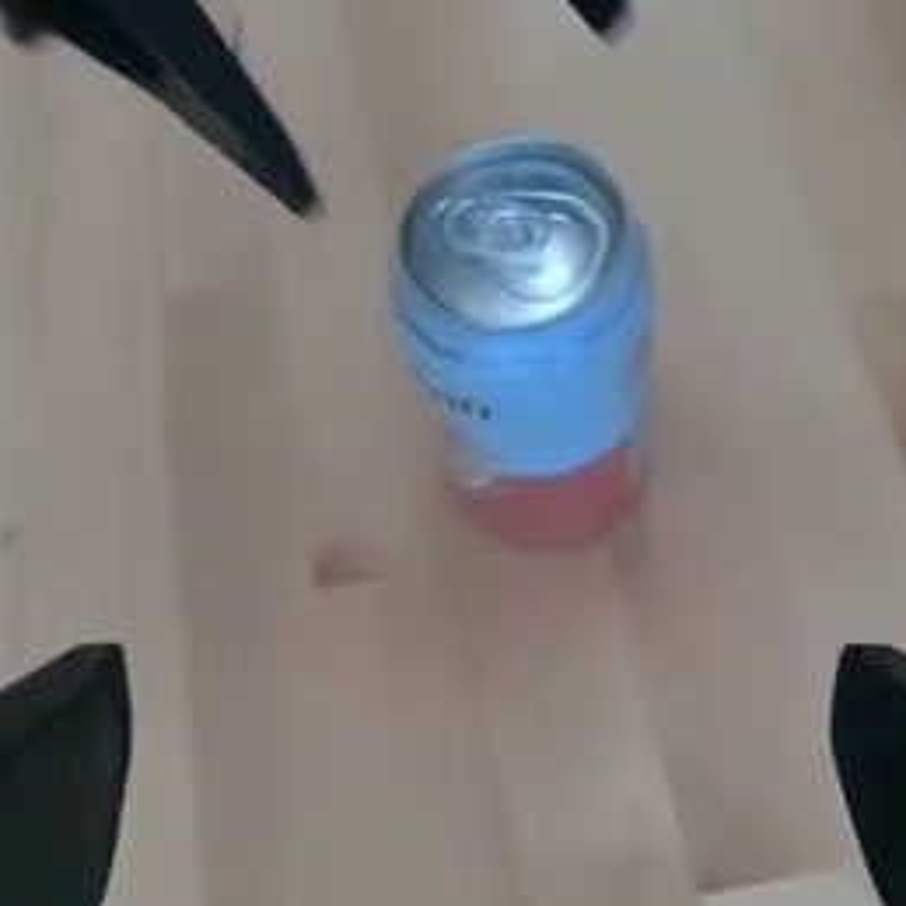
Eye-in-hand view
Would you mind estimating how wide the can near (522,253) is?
6.0cm wide.

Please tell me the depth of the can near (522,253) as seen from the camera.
26.2cm or so.

